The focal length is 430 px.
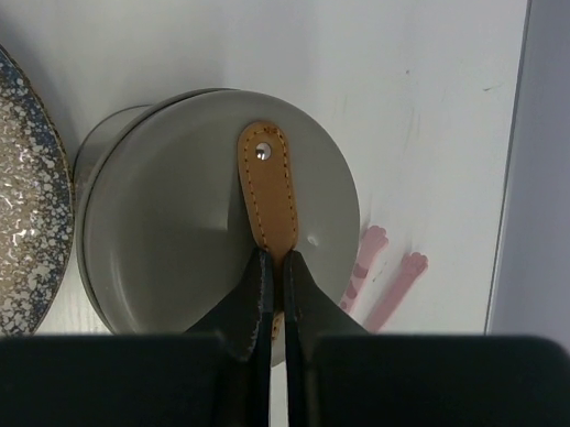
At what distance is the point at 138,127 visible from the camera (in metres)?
0.14

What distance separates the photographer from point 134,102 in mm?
285

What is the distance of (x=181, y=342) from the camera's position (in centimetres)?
3.5

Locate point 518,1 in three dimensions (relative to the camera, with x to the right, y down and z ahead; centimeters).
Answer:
(24.5, -22.2, 44.3)

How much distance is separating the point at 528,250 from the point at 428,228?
0.649 feet

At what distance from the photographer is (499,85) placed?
1.484 ft

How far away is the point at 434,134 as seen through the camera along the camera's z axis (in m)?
0.42

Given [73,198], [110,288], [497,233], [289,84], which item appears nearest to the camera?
[110,288]

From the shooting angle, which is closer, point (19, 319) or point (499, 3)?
point (19, 319)

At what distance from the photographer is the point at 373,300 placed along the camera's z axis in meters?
0.42

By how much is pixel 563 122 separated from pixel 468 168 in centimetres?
15.6

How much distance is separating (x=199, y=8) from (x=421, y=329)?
379 millimetres

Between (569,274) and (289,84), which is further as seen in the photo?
(569,274)

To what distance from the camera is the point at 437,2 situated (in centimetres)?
39.1

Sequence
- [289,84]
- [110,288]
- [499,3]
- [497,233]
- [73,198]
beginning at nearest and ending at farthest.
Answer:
[110,288]
[73,198]
[289,84]
[499,3]
[497,233]

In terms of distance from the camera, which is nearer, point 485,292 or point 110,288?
point 110,288

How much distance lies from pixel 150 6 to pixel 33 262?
18.0cm

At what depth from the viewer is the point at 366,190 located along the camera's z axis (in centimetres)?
39.3

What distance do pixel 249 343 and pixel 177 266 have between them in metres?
0.08

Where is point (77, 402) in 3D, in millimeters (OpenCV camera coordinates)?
(-15, 14, 32)

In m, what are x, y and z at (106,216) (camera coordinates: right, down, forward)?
(-0.057, 0.001, 0.136)

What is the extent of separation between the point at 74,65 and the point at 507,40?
16.47 inches

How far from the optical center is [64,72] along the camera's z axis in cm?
26.1
